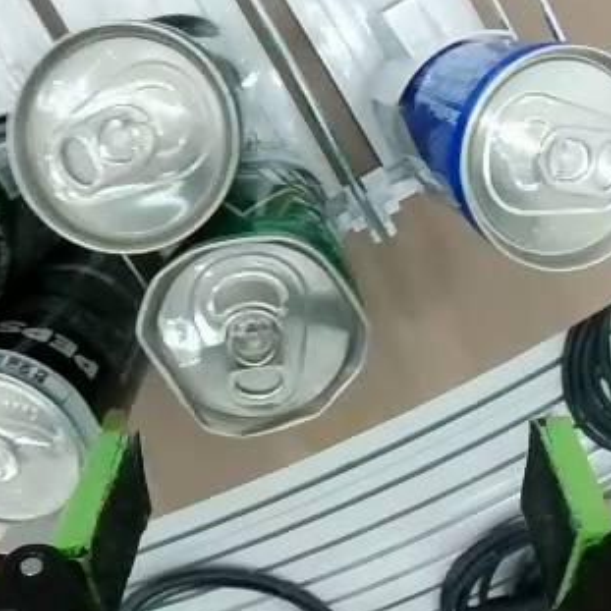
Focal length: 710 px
**4.2 inches: is one of the cans wider than that?**
no

